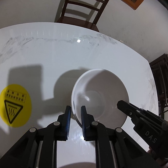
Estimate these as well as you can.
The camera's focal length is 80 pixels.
The camera sees the white marbled table at pixel (53, 54) at a depth of 19 cm.
The camera sees the spot at (98, 52) at a depth of 25 cm.
The camera sees the spot at (74, 36) at a depth of 24 cm.
